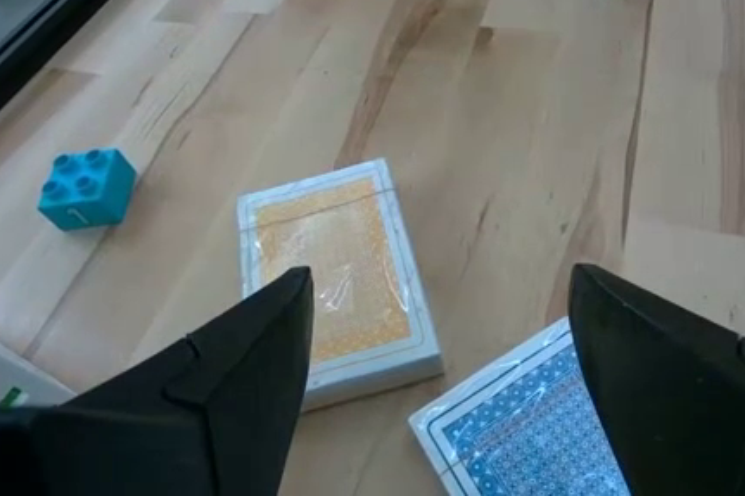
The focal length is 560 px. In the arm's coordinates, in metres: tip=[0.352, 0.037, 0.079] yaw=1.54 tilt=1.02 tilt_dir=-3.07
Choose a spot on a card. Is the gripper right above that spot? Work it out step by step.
Card: at (510, 432)
Going straight down, the gripper lands at: (469, 409)
Offset right in the image ≈ 0.012 m
Offset up in the image ≈ -0.008 m
Image right, in the arm's axes = (cos(yaw), sin(yaw)) = (cos(1.54), sin(1.54)) = (0.031, 1.000)
Image up, in the arm's axes = (-sin(yaw), cos(yaw)) = (-1.000, 0.031)
Move = offset right × image right + offset up × image up = 0.012 × (0.031, 1.000) + (-0.008) × (-1.000, 0.031) = (0.008, 0.012) m
Target = tip + move = (0.352, 0.037) + (0.008, 0.012) = (0.360, 0.049) m
Length of the move = √(0.008² + 0.012²) = 0.014 m
Lined up (within 0.02 m)? 0.014 < 0.02, so yes
